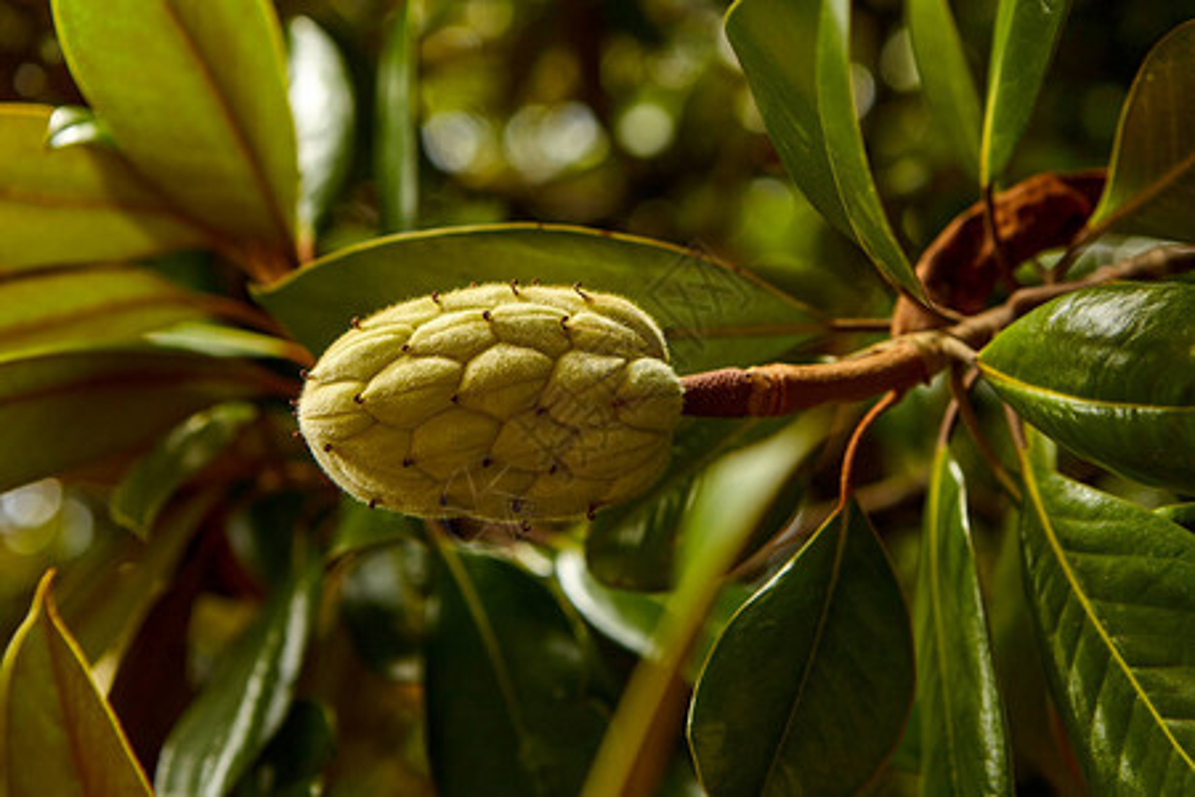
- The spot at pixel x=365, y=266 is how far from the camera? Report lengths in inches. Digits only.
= 15.9
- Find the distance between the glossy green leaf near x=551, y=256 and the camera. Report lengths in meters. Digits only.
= 0.404
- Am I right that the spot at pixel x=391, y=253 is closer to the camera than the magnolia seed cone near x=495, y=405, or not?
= Nope.
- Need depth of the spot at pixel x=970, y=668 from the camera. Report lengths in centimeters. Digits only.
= 36.5
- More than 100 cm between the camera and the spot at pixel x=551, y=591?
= Nope.
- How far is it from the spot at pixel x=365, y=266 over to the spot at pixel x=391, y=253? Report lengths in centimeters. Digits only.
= 0.8
